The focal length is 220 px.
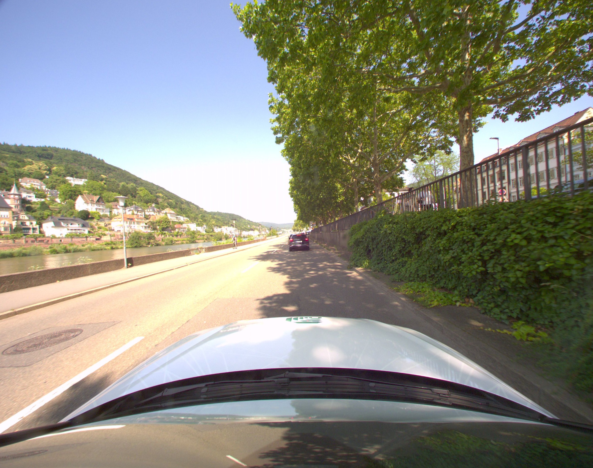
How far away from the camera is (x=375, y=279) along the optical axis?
6454 millimetres

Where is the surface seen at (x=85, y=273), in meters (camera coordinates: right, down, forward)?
(-9.89, 1.84, 10.20)

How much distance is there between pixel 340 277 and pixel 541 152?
5.49 meters

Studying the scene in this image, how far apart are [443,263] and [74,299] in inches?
399

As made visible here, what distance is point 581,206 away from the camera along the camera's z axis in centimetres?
235

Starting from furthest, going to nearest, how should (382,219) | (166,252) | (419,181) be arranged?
(419,181)
(166,252)
(382,219)

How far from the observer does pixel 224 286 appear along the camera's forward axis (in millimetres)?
6759

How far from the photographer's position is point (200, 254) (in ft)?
71.2

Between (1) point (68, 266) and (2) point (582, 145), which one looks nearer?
(2) point (582, 145)

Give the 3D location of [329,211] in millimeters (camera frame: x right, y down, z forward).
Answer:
(7244, -5197, 55582)

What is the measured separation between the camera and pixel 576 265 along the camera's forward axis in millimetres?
2343

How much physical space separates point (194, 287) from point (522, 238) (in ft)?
24.5

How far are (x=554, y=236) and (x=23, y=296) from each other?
479 inches

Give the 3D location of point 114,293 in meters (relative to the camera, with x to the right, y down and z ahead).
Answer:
(-5.94, 1.91, 7.08)

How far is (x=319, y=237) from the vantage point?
39683 millimetres

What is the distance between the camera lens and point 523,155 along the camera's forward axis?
3.35 m

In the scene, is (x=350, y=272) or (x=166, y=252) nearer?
(x=350, y=272)

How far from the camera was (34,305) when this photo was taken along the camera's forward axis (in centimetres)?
580

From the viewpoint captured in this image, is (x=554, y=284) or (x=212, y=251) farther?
(x=212, y=251)

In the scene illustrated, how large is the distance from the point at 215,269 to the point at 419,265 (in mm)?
8679

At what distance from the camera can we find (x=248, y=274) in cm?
866

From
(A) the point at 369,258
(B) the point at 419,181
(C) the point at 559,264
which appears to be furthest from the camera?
(B) the point at 419,181

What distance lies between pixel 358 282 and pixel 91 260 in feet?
45.0
